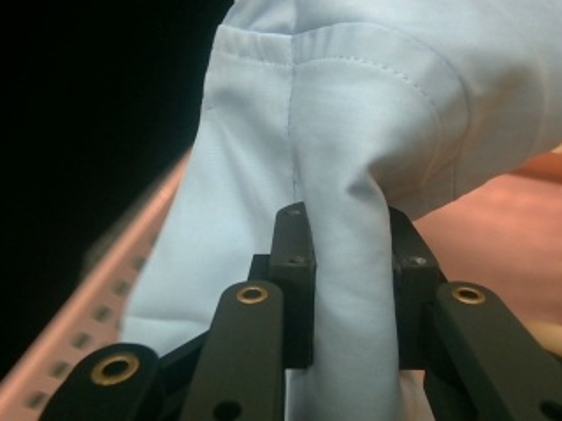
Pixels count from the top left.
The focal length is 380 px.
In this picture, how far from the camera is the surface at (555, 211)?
20.4 centimetres
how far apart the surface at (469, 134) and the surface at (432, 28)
2.7 centimetres
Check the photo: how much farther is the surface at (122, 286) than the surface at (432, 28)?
12.5 centimetres
